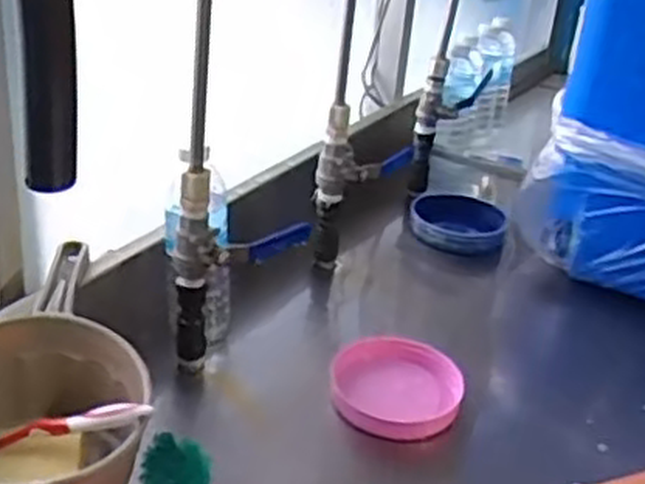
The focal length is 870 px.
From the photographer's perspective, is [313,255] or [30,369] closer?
[30,369]

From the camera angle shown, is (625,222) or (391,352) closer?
(391,352)

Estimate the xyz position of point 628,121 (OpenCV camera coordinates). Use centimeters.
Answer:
(32.2, -12.7, 92.1)

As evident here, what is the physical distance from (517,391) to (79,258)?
547mm

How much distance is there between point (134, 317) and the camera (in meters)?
0.87

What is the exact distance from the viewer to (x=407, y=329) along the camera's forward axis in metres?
1.09

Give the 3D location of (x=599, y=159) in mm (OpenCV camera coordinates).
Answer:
(301, -91, 953)

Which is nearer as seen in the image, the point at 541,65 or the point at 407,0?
the point at 407,0

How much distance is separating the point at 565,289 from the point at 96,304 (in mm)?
554

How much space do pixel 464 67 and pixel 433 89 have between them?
24.2 centimetres

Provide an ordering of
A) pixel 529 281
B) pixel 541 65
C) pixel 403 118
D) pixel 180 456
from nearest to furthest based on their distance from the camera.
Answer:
1. pixel 180 456
2. pixel 529 281
3. pixel 403 118
4. pixel 541 65

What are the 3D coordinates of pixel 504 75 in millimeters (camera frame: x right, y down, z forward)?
(325, -298, 1550)

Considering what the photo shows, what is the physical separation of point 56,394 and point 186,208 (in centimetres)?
19.1

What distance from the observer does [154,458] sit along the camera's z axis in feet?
2.26

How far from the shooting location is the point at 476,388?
106.7cm

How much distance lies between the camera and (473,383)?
106.6 cm

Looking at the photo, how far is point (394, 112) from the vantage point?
4.052 ft

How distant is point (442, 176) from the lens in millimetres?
1378

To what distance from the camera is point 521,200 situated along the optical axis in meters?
1.05

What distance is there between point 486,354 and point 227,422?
323 millimetres

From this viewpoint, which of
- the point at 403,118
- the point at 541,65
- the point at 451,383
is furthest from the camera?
the point at 541,65

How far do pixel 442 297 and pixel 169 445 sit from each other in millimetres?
472

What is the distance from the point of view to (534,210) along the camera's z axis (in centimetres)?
104.3
